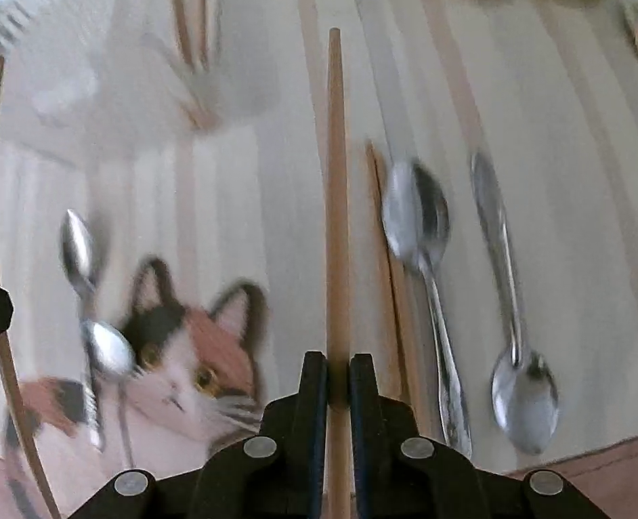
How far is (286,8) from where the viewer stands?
0.263 meters

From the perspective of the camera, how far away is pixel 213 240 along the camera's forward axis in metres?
0.246

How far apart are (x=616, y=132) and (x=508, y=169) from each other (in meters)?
0.083

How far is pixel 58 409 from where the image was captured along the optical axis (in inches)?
10.10

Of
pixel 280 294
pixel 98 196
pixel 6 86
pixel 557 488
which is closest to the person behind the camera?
pixel 557 488

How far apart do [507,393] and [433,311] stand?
6.1cm

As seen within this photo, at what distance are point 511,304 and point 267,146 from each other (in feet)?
0.552

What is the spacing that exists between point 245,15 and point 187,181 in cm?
13.4

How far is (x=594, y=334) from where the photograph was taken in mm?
191

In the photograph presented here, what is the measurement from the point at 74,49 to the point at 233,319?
1.008ft

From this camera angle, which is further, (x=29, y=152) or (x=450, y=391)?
(x=29, y=152)

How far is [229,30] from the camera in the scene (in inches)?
10.64

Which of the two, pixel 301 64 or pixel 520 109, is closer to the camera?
pixel 520 109

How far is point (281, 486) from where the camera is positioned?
0.076 meters

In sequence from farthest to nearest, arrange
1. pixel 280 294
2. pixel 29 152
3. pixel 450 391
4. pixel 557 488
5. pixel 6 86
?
pixel 6 86 → pixel 29 152 → pixel 280 294 → pixel 450 391 → pixel 557 488

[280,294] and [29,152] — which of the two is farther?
[29,152]

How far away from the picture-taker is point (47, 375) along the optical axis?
26.2 centimetres

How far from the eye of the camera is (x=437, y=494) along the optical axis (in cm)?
6.6

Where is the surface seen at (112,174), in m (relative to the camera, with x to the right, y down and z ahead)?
(-0.150, -0.061, 0.273)

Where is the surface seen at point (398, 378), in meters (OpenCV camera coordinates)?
(0.042, 0.063, 0.212)

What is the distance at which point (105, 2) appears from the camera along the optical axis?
31.5 cm

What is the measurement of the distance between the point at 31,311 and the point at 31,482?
150 mm

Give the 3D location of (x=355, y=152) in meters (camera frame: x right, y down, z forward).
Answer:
(0.021, -0.062, 0.236)
